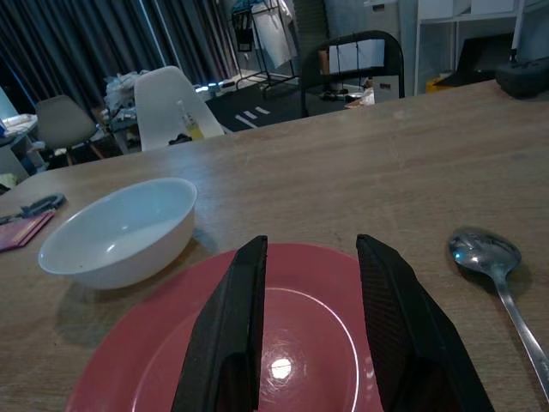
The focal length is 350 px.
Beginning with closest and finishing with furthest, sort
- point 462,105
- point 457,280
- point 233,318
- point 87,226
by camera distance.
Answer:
point 233,318
point 457,280
point 87,226
point 462,105

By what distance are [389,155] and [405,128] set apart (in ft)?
0.285

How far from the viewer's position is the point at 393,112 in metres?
0.556

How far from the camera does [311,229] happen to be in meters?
0.334

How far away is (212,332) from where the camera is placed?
70 millimetres

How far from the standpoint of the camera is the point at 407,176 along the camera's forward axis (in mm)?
374

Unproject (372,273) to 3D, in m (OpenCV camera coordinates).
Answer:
(0.026, 0.018, 0.093)

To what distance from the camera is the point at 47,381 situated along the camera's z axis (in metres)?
0.253

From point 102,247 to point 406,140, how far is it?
38.4 centimetres

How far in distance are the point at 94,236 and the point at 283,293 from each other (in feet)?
0.763

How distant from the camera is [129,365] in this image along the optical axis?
0.236m

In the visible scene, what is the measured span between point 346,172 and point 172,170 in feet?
0.984

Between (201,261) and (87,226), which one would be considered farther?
(87,226)

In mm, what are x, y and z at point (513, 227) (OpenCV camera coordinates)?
(182, 17, 266)

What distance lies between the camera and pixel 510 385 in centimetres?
17.5

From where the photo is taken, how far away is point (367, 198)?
356mm

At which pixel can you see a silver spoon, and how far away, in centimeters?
[493,267], 22.8 centimeters

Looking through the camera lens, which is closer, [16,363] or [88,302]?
[16,363]
